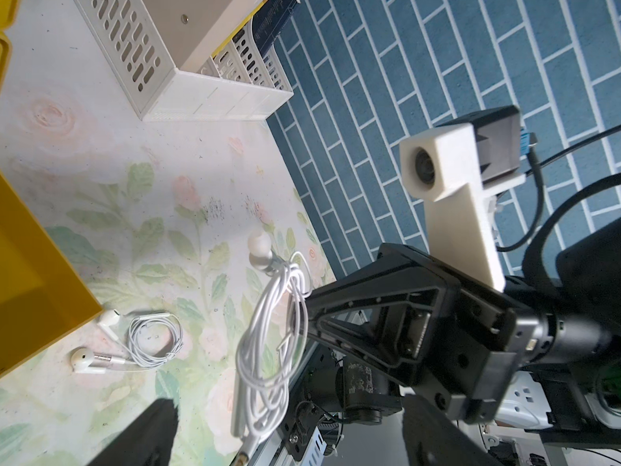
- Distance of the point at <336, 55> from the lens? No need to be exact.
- I'd estimate 59 centimetres.
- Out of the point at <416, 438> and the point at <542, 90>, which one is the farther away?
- The point at <542, 90>, I'd say.
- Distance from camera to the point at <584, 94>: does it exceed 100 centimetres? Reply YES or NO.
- NO
